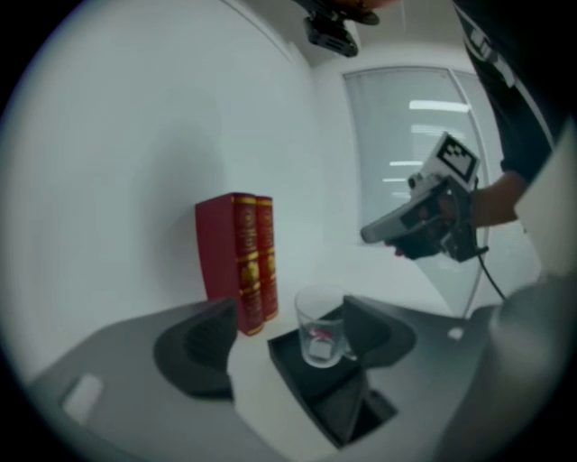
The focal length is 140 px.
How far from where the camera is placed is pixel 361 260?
672 millimetres

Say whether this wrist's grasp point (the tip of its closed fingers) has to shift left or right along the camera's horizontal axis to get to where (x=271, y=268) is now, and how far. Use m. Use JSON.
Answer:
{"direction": "left", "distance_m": 0.044}

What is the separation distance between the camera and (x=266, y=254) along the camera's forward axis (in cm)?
25.9

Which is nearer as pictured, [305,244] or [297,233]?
[297,233]

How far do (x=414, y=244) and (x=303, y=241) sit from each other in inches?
24.15

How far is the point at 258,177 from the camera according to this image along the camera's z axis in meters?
0.458

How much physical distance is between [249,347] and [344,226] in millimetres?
1012

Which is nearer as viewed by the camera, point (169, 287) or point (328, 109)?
point (169, 287)

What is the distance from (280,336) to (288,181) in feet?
1.960

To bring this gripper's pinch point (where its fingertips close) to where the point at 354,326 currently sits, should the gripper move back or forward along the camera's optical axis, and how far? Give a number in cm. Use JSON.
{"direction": "back", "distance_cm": 4.1}

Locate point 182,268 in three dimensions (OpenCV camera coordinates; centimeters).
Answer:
(-24.2, 8.3, 25.7)

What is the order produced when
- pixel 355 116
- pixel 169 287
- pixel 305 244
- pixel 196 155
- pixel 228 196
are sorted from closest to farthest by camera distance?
pixel 228 196
pixel 169 287
pixel 196 155
pixel 305 244
pixel 355 116

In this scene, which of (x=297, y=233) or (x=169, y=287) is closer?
(x=169, y=287)

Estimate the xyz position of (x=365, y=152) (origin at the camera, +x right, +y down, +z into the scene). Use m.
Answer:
(0.592, -0.621, 0.891)

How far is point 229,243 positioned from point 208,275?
0.129 meters

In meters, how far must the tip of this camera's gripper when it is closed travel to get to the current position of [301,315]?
0.047

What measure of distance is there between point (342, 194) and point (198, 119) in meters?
0.995

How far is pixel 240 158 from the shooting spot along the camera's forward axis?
0.384 metres

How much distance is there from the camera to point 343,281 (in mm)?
452

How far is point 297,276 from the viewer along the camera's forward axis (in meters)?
0.517

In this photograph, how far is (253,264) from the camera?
22.4 cm

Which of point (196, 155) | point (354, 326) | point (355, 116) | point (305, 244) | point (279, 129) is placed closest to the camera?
point (354, 326)

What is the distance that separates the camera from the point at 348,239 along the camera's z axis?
3.373 ft

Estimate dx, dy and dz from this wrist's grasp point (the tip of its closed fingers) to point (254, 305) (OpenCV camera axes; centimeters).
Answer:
(-7.0, 7.9, 11.3)

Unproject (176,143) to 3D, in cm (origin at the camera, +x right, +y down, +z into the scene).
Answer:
(-25.6, -20.2, 22.3)

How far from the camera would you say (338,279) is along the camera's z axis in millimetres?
476

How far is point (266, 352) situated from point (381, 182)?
1.150 metres
